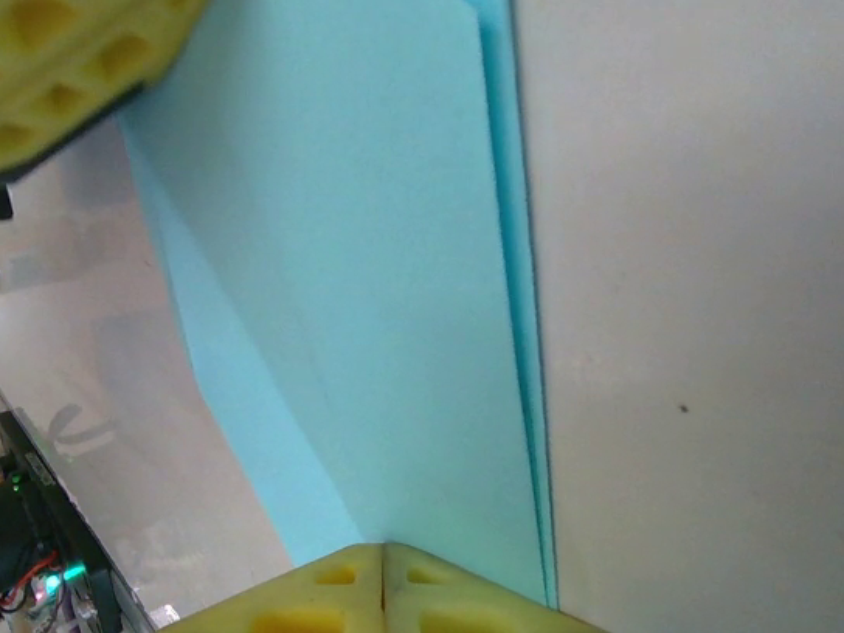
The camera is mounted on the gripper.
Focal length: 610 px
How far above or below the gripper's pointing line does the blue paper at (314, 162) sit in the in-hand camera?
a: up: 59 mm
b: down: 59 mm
a
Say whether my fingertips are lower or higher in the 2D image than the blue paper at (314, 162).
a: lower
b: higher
a
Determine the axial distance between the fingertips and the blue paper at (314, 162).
16 mm.
